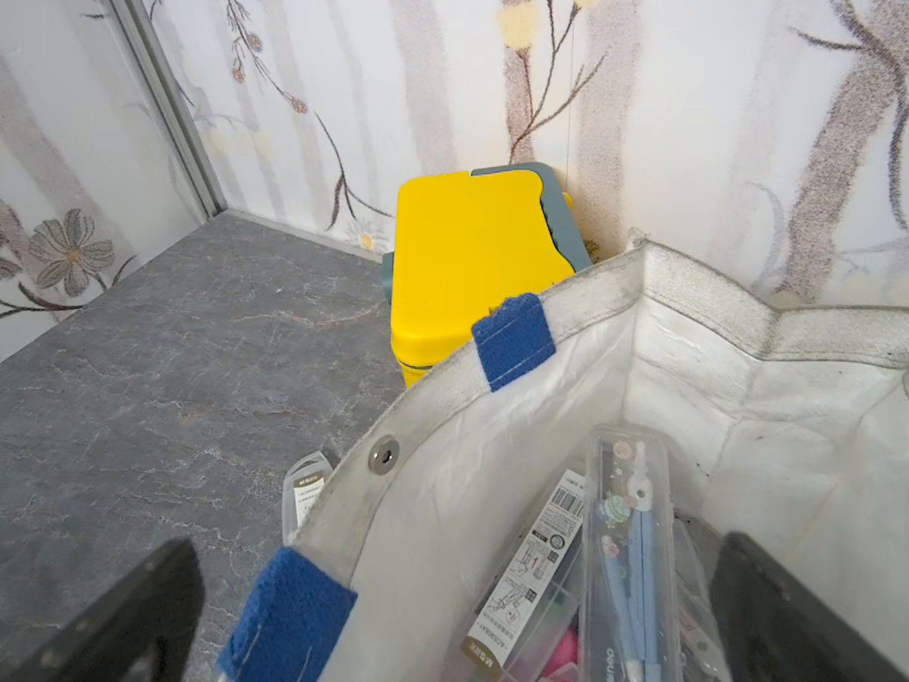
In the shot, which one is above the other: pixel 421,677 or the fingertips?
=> The fingertips.
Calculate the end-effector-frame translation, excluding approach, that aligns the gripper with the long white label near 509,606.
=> Right: 3.2 cm and down: 17.9 cm.
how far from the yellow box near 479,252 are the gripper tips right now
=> 34.3 cm.
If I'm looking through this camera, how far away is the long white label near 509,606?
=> 27.4 cm.
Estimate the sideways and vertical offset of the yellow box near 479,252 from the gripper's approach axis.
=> Right: 2.5 cm and down: 8.5 cm.
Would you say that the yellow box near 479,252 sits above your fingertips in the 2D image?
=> Yes.
